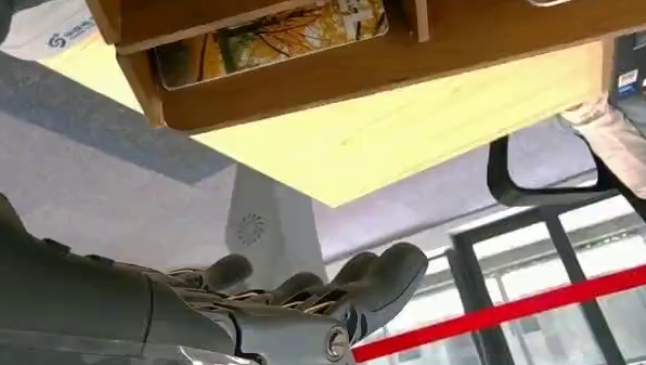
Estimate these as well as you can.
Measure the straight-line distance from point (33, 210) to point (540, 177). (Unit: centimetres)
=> About 294.5 cm
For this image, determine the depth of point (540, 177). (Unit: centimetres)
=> About 312.2 cm
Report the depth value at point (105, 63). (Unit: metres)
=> About 0.313 m
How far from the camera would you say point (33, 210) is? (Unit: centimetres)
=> About 210.2 cm
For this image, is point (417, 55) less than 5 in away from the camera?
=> No
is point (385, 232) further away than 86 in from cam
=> Yes
